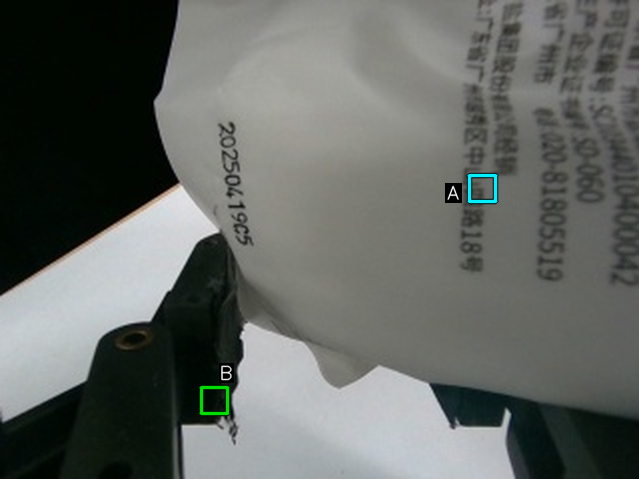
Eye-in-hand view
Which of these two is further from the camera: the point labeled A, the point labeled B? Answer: The point labeled B.
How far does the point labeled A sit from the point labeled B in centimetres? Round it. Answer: ~6 cm.
